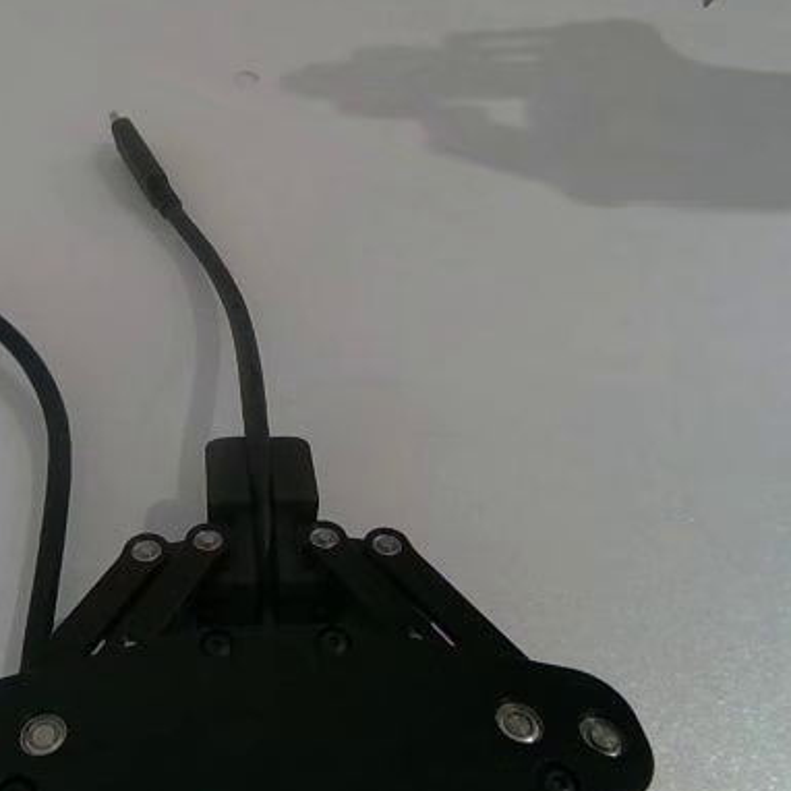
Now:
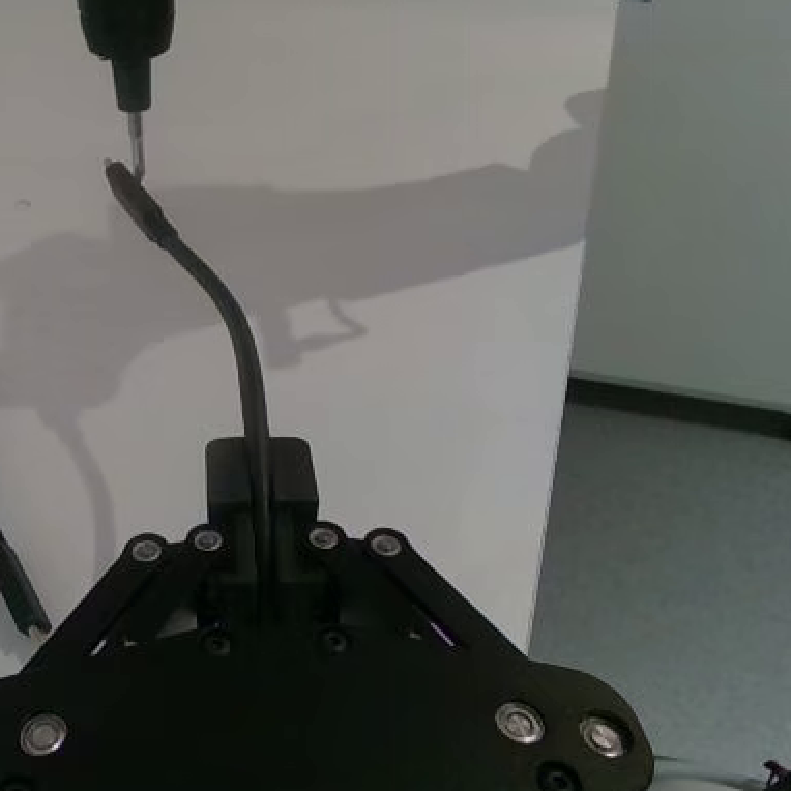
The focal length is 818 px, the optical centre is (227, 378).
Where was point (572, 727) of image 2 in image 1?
on the gripper
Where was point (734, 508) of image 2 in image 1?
out of view
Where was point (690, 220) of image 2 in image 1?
out of view
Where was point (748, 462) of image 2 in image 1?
out of view
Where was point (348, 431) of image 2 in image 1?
[763, 483]
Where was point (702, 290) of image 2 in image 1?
out of view
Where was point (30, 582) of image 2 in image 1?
hidden
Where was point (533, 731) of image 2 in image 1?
on the gripper
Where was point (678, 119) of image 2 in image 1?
out of view
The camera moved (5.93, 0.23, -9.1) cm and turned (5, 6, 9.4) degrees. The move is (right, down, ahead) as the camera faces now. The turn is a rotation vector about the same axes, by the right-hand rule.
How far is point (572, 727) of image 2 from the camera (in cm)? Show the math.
Same point in image 1: it moves with the camera, so can't triangulate
Depth: about 10.3 cm
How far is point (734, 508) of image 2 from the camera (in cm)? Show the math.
Same point in image 1: out of view, so can't triangulate
Depth: about 120.8 cm
